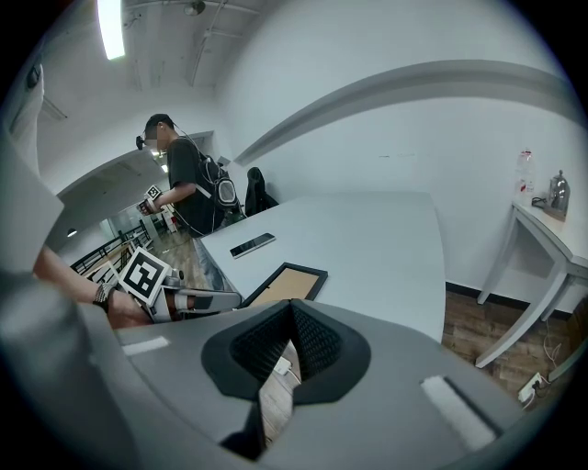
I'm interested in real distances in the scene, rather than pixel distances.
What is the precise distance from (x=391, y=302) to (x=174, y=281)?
0.36 meters

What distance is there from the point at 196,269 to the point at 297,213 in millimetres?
2109

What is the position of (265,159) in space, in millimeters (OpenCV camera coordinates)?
(-395, -1021, 1735)

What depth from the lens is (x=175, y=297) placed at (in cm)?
16.7

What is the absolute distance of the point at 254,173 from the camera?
5.170 feet

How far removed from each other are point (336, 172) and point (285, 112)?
71.4cm

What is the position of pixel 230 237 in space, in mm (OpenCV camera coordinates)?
(-315, 15, 648)

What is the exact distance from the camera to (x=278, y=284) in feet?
0.94

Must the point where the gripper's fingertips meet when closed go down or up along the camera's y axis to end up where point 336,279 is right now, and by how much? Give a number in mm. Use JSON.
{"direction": "down", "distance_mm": 39}

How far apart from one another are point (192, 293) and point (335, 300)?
23.8 centimetres

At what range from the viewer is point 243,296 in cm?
27.7

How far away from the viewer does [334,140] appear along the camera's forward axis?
966 mm

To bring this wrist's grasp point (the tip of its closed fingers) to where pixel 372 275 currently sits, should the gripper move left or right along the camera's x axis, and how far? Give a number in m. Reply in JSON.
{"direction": "right", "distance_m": 0.163}

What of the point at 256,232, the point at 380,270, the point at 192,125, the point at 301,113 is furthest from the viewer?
the point at 192,125

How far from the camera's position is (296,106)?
2.945 feet

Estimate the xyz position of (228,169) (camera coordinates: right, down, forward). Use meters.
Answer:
(-1.279, -1.264, 2.412)

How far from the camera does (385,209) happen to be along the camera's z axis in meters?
0.54

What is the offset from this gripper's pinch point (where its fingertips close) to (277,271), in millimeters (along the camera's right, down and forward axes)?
(-34, 36, 219)

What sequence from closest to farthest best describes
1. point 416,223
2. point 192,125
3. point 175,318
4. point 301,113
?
point 175,318 → point 416,223 → point 301,113 → point 192,125

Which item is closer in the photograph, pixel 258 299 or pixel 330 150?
pixel 258 299

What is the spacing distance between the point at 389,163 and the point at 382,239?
0.74 meters

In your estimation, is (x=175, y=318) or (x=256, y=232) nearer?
(x=175, y=318)

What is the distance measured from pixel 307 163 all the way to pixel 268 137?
634 mm

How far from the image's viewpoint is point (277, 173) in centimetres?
167.5

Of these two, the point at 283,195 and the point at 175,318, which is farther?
the point at 283,195

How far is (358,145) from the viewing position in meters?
0.85

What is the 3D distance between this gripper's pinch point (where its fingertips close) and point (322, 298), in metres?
0.15
